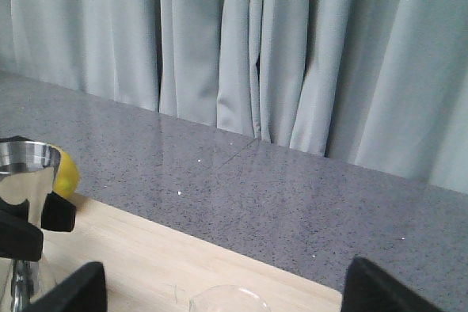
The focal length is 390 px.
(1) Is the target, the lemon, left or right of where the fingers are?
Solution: Left.
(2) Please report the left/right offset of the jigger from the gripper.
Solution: 4.4 in left.
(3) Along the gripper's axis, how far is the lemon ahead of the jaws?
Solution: About 10.5 in.
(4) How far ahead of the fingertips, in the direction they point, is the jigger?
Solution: About 4.2 in.
